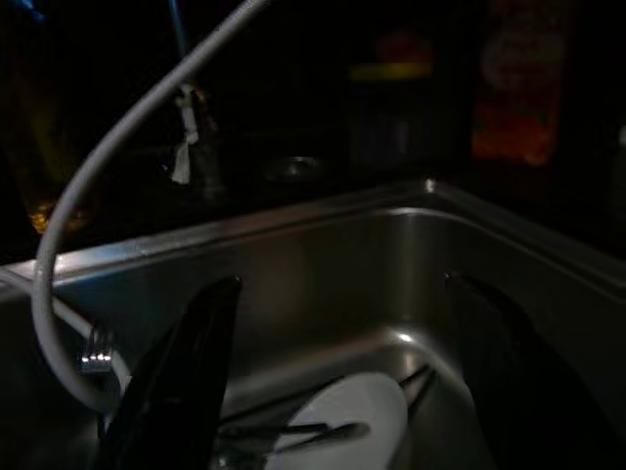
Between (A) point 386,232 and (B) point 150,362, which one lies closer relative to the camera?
(B) point 150,362

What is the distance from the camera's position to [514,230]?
36.3 centimetres

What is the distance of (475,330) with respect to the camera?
0.09m

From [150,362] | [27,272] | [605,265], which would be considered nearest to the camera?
[150,362]

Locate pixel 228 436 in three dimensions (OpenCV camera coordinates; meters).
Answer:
(-0.089, 0.219, 0.416)

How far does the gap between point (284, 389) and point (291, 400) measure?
0.02 metres

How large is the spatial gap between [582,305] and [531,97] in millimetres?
233

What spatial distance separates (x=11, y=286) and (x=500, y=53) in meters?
0.54

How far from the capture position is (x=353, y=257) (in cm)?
46.1

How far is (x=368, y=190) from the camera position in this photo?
0.47 metres

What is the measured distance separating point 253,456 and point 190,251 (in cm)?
21.6

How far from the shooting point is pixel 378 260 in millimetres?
466

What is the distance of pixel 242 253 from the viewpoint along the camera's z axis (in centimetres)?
42.6

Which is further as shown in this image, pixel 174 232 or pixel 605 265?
pixel 174 232

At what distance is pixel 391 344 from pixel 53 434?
0.37 m

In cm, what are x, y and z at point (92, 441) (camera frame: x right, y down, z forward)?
(-22.2, 21.3, 39.6)

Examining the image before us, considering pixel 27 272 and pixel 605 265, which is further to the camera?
pixel 27 272

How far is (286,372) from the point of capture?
1.555ft

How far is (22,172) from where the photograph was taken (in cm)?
36.7

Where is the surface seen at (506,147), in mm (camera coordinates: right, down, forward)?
(220, -93, 449)

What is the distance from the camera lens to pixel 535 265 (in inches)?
13.31

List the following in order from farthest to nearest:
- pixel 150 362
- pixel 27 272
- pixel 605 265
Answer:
pixel 27 272, pixel 605 265, pixel 150 362

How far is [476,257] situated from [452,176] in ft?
0.39
